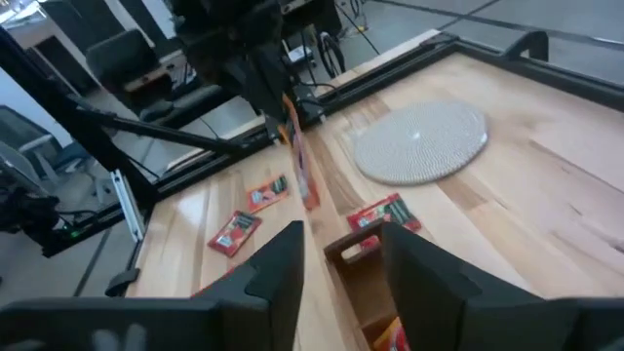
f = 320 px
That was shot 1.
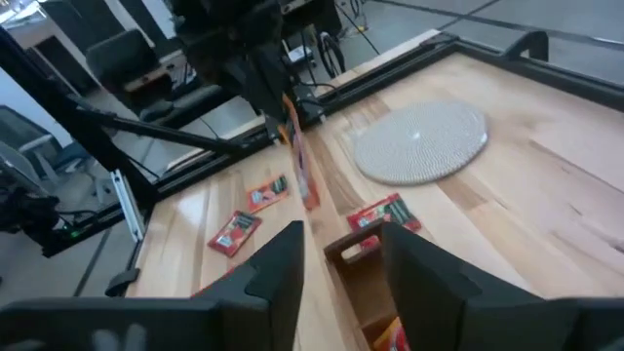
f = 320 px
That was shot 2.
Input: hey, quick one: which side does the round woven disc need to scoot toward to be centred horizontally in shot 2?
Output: Left.
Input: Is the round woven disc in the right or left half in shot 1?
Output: Right.
